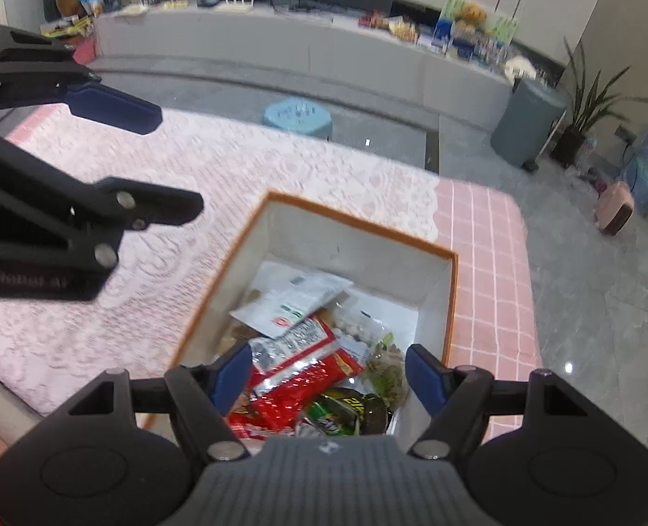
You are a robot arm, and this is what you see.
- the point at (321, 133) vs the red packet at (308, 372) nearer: The red packet at (308, 372)
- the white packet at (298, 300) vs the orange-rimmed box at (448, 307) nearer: The orange-rimmed box
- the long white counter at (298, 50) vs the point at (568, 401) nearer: The point at (568, 401)
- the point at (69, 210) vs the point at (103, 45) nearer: The point at (69, 210)
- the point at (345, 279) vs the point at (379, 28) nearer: The point at (345, 279)
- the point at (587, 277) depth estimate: 1.075 metres
